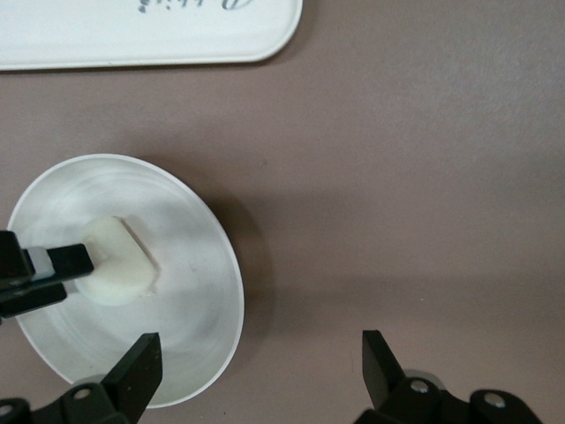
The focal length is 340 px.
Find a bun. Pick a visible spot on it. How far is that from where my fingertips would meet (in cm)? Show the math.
Where the fingertips would meet: at (262, 337), depth: about 16.4 cm
Bun: at (119, 265), depth: about 26.5 cm
Ahead = object depth - fingertip depth = 26.5 - 16.4 = 10.1 cm
Right of the fingertips: about -11.8 cm
Down from the fingertips: about -1.9 cm
Total distance = sqrt(ahead^2 + right^2 + down^2) = sqrt(10.1^2 + (-11.8)^2 + (-1.9)^2) = 15.6 cm
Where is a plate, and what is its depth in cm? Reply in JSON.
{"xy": [194, 265], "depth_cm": 25.4}
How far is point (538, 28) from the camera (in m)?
0.19
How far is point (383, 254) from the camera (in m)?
0.23
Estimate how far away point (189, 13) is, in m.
0.22
